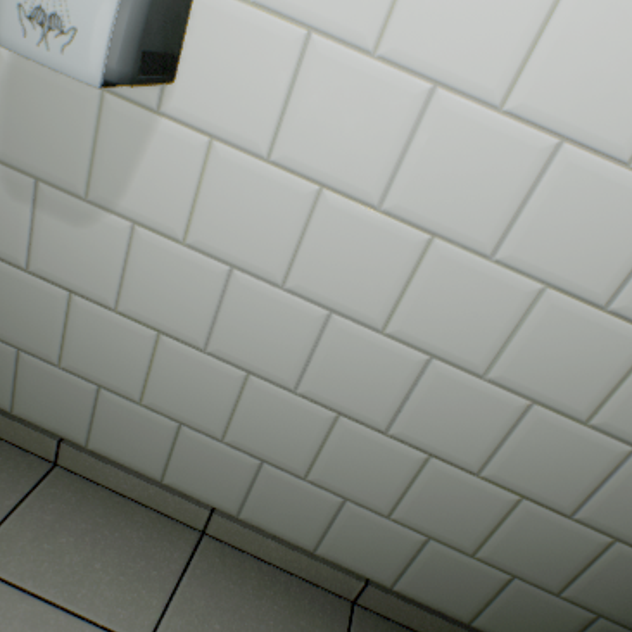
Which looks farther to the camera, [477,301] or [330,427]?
[330,427]

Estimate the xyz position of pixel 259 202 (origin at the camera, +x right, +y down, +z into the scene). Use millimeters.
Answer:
(-123, -238, 1199)

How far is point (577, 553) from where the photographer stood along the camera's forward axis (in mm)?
1409

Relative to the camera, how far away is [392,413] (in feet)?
4.42

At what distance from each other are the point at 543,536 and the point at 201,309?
104cm

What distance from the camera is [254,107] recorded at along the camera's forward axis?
1.12 metres

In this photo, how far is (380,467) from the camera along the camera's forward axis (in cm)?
142

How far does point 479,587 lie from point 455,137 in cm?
120

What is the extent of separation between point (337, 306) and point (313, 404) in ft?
0.92

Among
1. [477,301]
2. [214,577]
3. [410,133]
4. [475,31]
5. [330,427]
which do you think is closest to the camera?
[475,31]

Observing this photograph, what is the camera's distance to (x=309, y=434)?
1.42m

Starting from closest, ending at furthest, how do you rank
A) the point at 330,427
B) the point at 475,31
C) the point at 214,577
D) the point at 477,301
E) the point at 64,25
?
the point at 64,25 → the point at 475,31 → the point at 477,301 → the point at 330,427 → the point at 214,577

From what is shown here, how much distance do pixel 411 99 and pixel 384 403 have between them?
2.21ft

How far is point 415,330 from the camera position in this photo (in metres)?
1.25

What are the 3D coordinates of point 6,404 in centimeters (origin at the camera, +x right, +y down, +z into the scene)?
(-93, 27, 160)

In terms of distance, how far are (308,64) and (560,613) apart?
153cm

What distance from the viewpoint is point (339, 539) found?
1.55 m

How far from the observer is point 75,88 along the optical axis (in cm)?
118

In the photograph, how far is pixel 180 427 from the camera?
1.50m

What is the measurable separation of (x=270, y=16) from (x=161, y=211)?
1.50 feet

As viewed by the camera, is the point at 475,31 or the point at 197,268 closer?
the point at 475,31

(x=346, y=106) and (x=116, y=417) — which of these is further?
(x=116, y=417)

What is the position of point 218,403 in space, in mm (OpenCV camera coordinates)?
(-261, 236, 1440)
